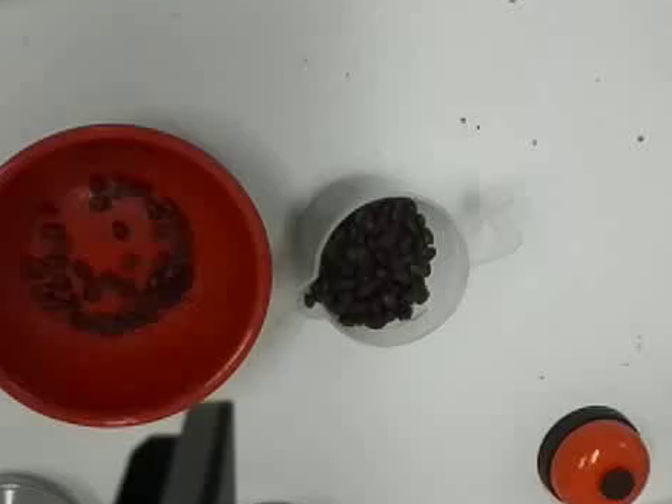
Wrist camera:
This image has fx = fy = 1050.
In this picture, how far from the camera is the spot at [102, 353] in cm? 59.5
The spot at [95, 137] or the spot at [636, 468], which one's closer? spot at [95, 137]
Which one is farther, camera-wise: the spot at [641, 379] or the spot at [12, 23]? spot at [641, 379]
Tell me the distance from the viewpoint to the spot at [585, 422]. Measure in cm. 67.5
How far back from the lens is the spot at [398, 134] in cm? 61.3
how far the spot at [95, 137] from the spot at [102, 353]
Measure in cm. 13.0
